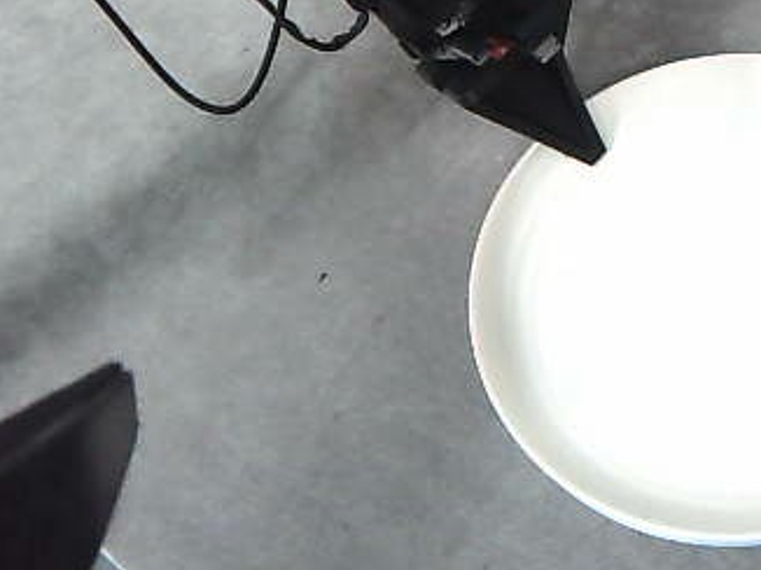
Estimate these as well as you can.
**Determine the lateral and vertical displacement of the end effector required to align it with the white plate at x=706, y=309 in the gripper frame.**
right: 7.6cm, then down: 14.8cm

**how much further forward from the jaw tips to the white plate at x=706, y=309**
27.3cm

